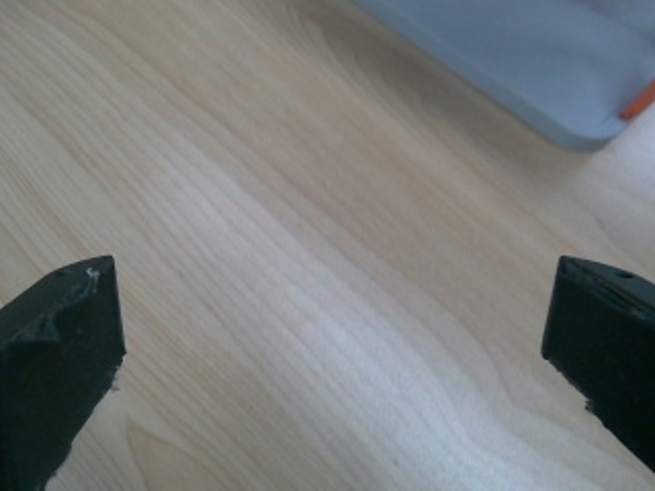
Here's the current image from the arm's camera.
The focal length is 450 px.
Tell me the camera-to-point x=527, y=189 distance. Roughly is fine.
25 cm

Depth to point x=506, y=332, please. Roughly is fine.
21 cm

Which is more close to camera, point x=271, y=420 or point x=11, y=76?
Point x=271, y=420

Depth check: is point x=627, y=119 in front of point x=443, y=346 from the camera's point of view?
No

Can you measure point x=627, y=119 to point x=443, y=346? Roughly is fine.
18 cm

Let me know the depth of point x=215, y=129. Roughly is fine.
25 cm

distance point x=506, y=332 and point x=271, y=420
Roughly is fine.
11 cm

